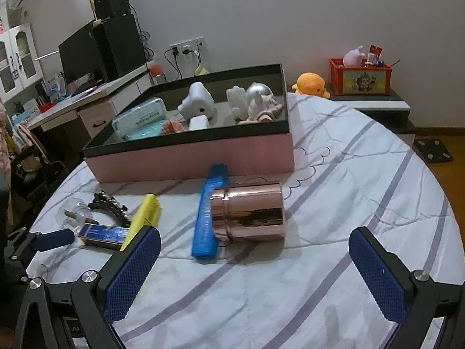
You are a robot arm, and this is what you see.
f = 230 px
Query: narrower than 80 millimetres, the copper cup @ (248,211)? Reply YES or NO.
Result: YES.
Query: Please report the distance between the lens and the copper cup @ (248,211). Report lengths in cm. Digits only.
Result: 15
